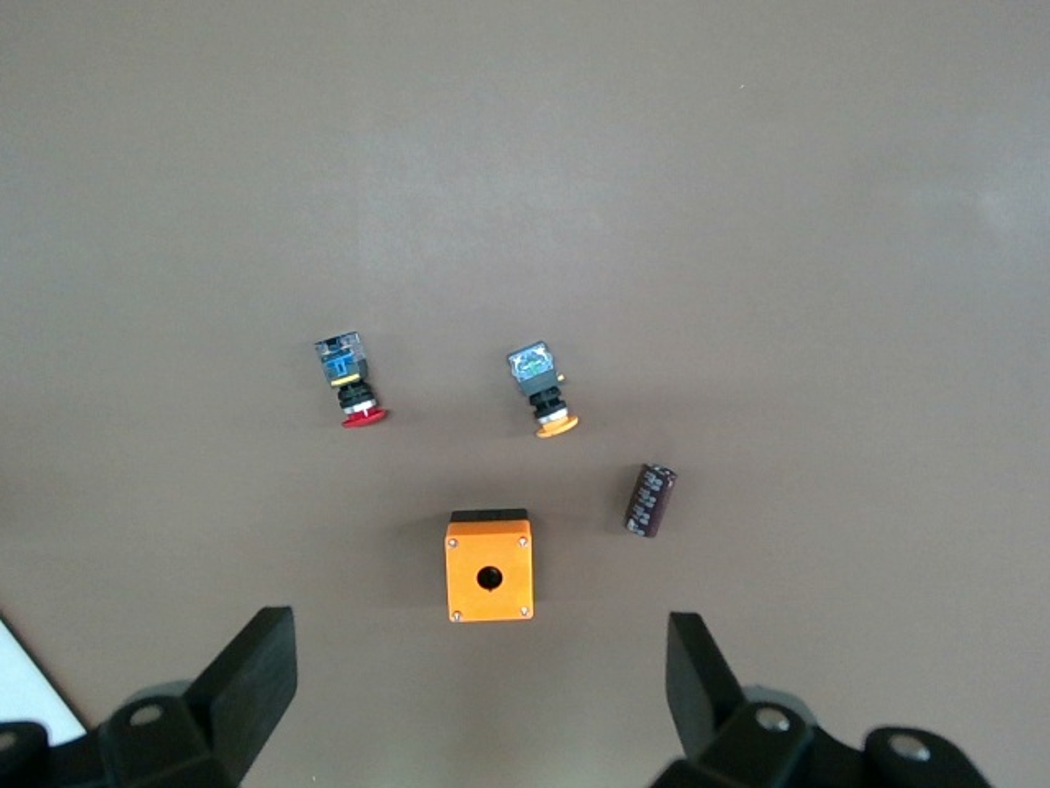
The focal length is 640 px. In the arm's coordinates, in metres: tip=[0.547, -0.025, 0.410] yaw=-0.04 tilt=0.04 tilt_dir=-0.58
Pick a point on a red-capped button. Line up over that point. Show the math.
Red-capped button: pixel (348, 391)
Spot straight below the gripper: (497, 400)
Error right in the image ≈ -0.126 m
Error up in the image ≈ 0.015 m
Image right, in the arm's axes = (cos(yaw), sin(yaw)) = (cos(-0.04), sin(-0.04)) = (0.999, -0.040)
Image up, in the arm's axes = (-sin(yaw), cos(yaw)) = (0.040, 0.999)
Move = error right × image right + error up × image up = -0.126 × (0.999, -0.040) + 0.015 × (0.040, 0.999) = (-0.125, 0.020) m
New position = tip + move = (0.547, -0.025) + (-0.125, 0.020) = (0.422, -0.005) m
Distance to move = √((-0.125)² + 0.020²) = 0.127 m
Already lined up (within 0.02 m)? 0.127 ≥ 0.02, so no
